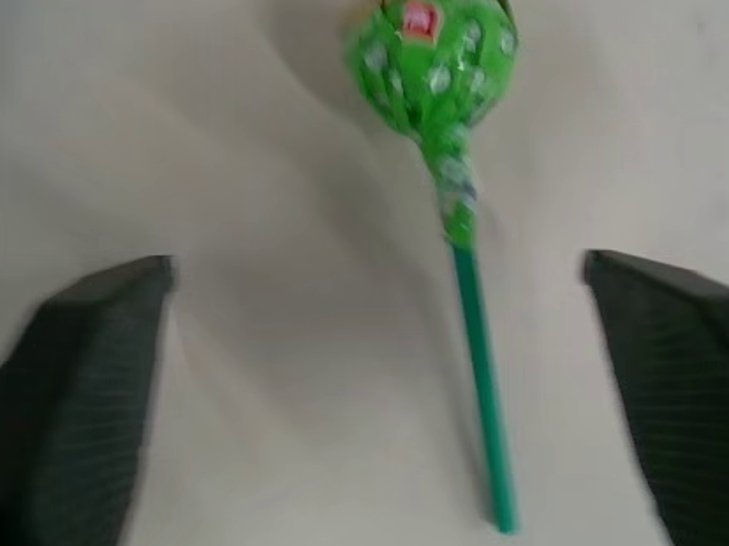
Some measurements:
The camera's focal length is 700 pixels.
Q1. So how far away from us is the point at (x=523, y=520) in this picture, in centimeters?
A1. It's 11.8 centimeters away.

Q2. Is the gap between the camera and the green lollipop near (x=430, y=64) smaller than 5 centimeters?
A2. no

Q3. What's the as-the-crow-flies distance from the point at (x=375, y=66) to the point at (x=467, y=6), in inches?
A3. Estimated: 0.7 inches.

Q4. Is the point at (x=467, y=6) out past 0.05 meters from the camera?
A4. yes

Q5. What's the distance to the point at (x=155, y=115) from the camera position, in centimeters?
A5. The depth is 11.2 centimeters.

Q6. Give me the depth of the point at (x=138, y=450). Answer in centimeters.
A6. 8.7 centimeters from the camera.

